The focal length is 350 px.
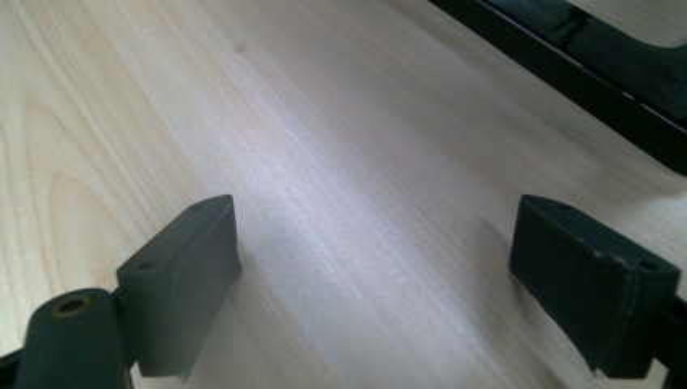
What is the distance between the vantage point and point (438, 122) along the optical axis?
12.7 cm

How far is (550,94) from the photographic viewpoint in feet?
0.432

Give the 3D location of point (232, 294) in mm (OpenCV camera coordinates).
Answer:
(-31, 28, 99)

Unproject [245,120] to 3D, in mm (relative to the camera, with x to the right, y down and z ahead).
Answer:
(-36, -27, 129)

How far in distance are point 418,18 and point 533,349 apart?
13.5 centimetres

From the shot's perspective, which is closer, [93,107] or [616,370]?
[616,370]

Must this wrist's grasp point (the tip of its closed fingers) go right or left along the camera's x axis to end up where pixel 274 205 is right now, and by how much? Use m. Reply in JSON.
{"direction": "left", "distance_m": 0.031}

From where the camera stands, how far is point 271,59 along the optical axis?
14.4cm

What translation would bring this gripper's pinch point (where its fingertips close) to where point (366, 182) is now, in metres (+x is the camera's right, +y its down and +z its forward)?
(-0.001, -0.010, 0.003)

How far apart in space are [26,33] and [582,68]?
22.8cm

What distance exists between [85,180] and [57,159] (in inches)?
0.61

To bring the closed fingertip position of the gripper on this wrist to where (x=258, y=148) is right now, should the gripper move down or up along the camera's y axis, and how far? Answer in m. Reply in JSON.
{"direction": "up", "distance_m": 0.022}

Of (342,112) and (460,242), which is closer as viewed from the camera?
(460,242)

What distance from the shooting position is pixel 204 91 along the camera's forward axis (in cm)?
13.6

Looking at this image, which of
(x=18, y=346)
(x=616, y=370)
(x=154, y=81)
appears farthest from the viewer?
(x=154, y=81)

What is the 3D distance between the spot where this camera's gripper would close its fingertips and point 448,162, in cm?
3.2

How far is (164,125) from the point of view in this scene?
0.422ft

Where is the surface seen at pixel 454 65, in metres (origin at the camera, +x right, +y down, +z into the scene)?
(0.045, -0.051, 0.140)

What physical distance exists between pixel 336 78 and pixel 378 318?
3.57 inches

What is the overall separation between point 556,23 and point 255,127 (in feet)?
0.395

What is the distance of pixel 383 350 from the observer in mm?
92

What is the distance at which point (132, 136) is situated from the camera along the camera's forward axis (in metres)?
0.126

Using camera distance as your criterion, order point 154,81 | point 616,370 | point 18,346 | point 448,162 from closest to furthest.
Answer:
point 616,370
point 18,346
point 448,162
point 154,81

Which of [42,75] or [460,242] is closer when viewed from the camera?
[460,242]

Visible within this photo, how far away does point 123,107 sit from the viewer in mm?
133

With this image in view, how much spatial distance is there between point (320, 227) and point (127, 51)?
0.386 ft

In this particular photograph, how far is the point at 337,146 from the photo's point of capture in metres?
0.123
